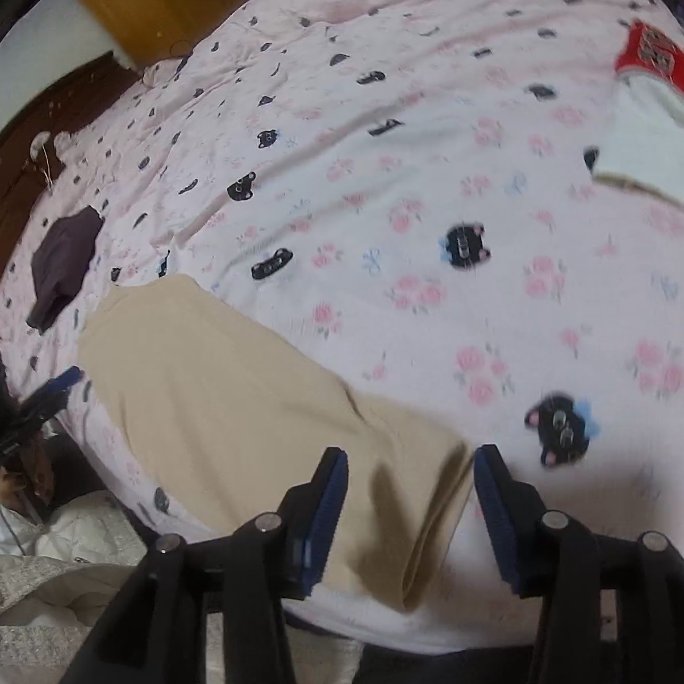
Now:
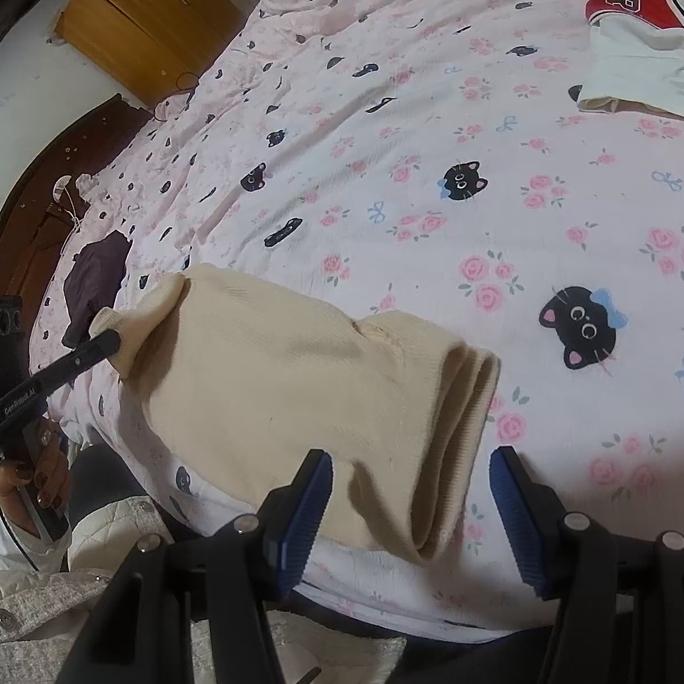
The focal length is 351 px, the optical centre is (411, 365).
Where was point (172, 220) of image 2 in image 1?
[149, 207]
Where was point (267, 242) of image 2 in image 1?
[254, 272]
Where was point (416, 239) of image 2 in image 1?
[414, 311]
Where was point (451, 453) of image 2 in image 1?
[434, 525]
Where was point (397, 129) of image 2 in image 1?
[400, 163]
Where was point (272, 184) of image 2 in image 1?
[260, 197]
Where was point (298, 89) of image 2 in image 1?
[296, 84]
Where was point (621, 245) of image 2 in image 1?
[609, 356]
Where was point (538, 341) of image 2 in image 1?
[520, 436]
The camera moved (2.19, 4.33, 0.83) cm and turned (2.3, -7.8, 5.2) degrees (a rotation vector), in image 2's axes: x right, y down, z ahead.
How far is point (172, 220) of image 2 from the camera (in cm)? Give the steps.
Same point in image 1: (149, 207)
Lens distortion: too large to triangulate
Estimated depth ≈ 43.1 cm
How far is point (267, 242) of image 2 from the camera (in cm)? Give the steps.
Same point in image 1: (254, 272)
Lens distortion: too large to triangulate
Estimated depth ≈ 23.4 cm
